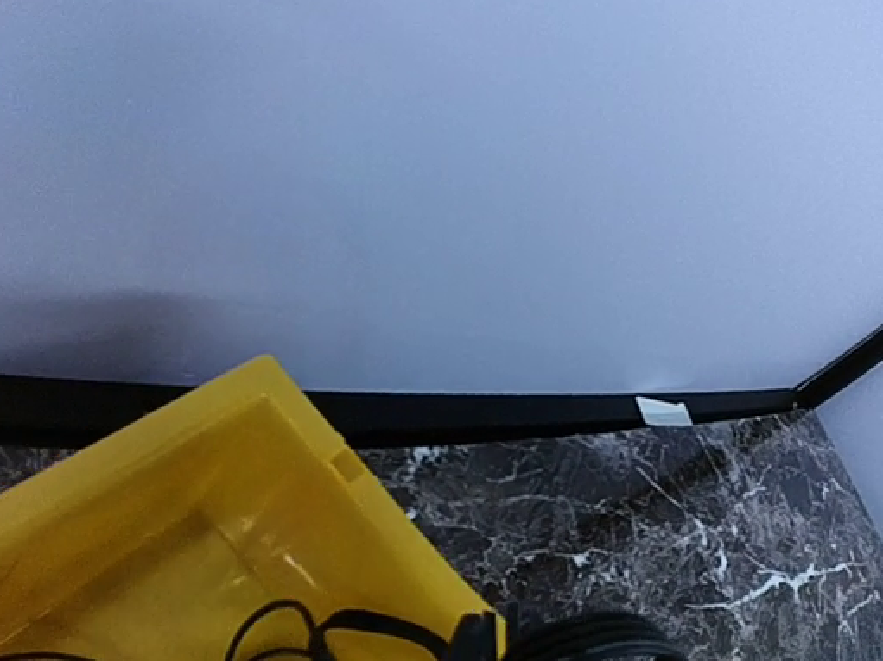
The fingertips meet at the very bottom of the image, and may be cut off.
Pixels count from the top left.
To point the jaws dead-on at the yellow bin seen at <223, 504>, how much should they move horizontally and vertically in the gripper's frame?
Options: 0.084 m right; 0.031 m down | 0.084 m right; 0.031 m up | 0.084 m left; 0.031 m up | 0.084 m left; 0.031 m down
0.084 m left; 0.031 m down

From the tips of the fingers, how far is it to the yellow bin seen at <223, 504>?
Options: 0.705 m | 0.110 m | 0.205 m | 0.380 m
0.110 m

